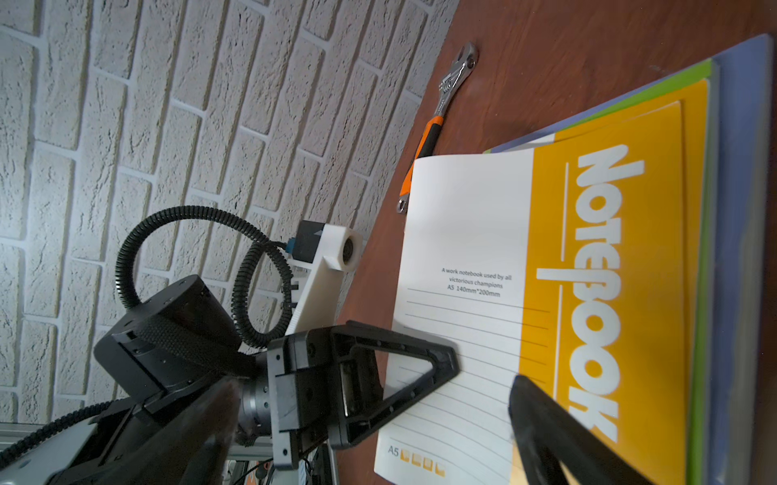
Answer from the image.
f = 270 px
(1) how far do I still have to push forward to be even with the yellow notebook located at column 543, row 268
(in centimetres)
Solution: 7.4
(2) how far r the fingers from the lined page located at column 449, row 441
(in centimetres)
Solution: 11.3
(3) Operator question: how far should I jog the arm left/right and up/down to center on the yellow notebook located at column 543, row 268, in centimetres?
Solution: 9.8 right, then 0.2 up
